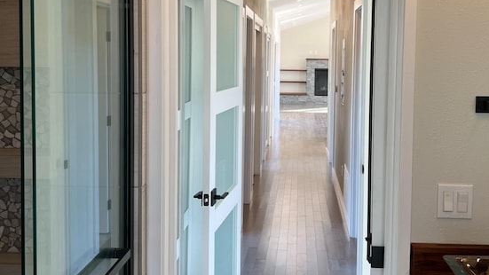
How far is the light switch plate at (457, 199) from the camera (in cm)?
171.1
